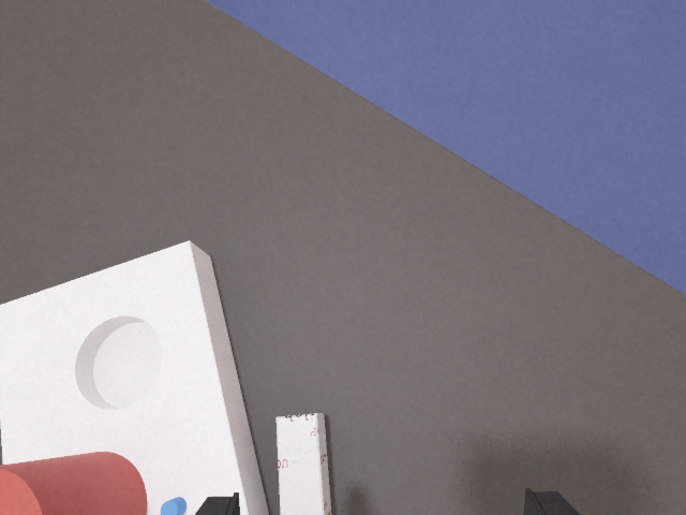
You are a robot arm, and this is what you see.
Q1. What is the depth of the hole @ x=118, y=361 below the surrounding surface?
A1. approximately 1.4 cm

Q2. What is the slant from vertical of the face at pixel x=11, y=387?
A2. approximately 90 deg

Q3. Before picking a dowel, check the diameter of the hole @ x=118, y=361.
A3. approximately 4.5 cm

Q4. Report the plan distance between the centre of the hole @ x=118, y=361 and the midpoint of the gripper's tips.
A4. approximately 13.8 cm

